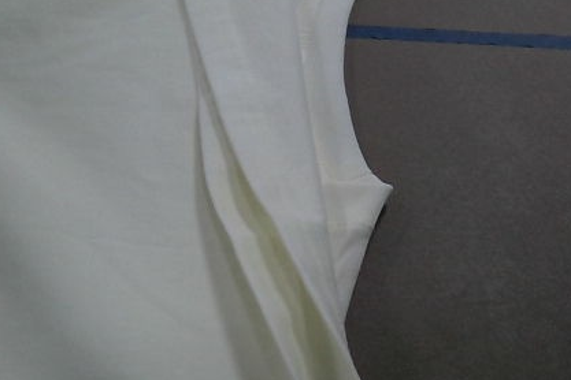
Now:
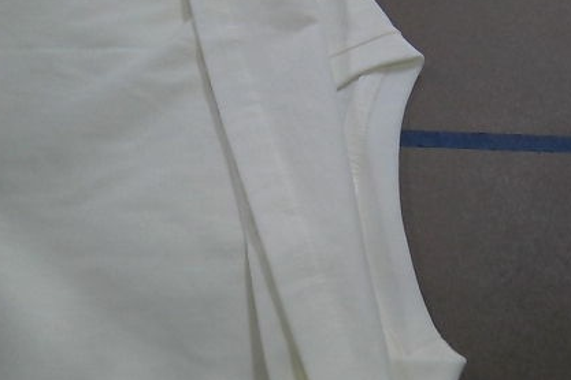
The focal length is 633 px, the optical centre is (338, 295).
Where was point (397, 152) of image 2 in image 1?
[345, 34]
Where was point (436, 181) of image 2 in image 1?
[382, 61]
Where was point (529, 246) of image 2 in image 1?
[464, 113]
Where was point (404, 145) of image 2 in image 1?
[360, 37]
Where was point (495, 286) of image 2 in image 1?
[431, 143]
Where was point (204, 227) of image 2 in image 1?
[164, 92]
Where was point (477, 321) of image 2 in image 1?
[412, 171]
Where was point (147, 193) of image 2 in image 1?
[112, 64]
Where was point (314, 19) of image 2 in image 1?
out of view
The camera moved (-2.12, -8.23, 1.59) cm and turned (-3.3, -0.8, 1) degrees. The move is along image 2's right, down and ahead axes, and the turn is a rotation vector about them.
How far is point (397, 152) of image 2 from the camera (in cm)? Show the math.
In image 1: (345, 34)
Lens distortion: small
With the camera's turn undone = (345, 34) rotated by (3.3, 0.8, -1) degrees = (349, -10)
Disparity in y = -10 − 152 = -162 px
Pixels from centre = -10 − 295 = -305 px
Depth = (focal length × move down − pixels from centre × move ahead) ÷ disparity = (633 × (-8.23) − (-305) × 1.59) ÷ (-162) = (-5209.59 − (-484.95)) ÷ (-162) = -4724.64 ÷ (-162) = 29.2 cm
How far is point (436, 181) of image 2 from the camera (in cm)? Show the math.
In image 1: (382, 61)
Lens distortion: small
With the camera's turn undone = (382, 61) rotated by (3.3, 0.8, -1) degrees = (388, 18)
Disparity in y = 18 − 181 = -163 px
Pixels from centre = 18 − 295 = -277 px
Depth = (focal length × move down − pixels from centre × move ahead) ÷ disparity = (633 × (-8.23) − (-277) × 1.59) ÷ (-163) = (-5209.59 − (-440.43)) ÷ (-163) = -4769.16 ÷ (-163) = 29.3 cm
